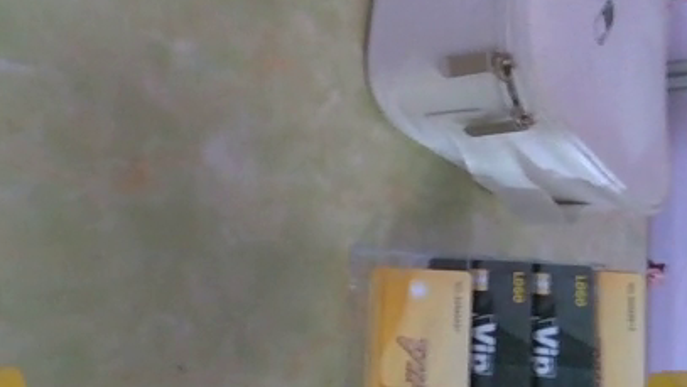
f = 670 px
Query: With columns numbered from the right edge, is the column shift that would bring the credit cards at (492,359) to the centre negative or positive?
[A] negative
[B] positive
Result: [B]
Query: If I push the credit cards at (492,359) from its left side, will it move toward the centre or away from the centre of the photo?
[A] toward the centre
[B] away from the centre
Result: [B]
